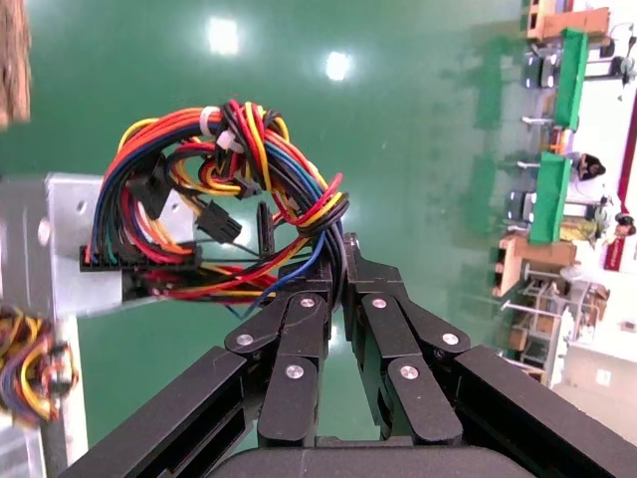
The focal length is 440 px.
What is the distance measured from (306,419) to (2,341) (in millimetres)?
460

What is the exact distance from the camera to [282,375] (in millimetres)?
89

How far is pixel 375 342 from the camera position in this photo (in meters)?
0.100

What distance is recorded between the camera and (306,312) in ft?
0.377

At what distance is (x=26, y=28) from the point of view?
1.305 ft

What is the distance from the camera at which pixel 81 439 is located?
0.599 meters

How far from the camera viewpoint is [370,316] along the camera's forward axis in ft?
0.363

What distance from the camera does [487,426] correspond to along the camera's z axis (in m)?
0.091

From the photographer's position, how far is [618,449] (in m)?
0.071

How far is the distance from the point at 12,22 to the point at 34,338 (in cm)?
30.1

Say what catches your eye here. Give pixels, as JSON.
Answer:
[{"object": "box", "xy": [21, 244]}]

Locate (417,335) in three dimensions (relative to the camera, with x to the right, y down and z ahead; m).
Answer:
(0.024, 0.023, 0.105)

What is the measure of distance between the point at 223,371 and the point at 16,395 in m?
0.442

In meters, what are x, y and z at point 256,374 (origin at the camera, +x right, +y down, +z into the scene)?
(-0.015, 0.032, 0.100)
